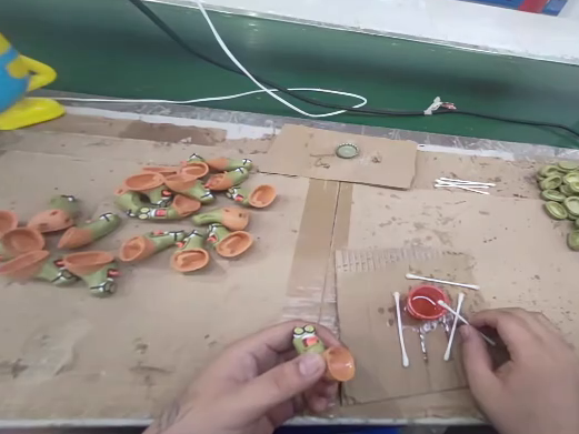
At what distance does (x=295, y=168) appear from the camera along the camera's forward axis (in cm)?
45.1

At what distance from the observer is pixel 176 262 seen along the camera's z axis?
0.383 meters

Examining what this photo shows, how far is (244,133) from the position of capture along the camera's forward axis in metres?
0.496

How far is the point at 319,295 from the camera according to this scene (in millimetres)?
365

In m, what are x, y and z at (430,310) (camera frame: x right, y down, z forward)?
(0.137, 0.119, 0.339)

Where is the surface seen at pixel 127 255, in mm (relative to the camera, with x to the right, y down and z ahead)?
(-140, 41, 387)

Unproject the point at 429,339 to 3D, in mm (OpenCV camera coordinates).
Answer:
(131, 149, 330)

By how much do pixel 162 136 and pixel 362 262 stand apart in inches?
13.15

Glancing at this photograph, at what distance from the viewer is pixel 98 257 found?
1.281 ft

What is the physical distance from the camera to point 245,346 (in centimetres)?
28.7

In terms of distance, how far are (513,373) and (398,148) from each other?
335mm

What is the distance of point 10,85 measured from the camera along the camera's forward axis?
46.0cm

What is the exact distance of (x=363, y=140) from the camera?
0.458m

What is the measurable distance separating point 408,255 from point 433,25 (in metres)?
0.784

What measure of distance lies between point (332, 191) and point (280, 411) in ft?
0.866

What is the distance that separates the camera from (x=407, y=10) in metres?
0.751
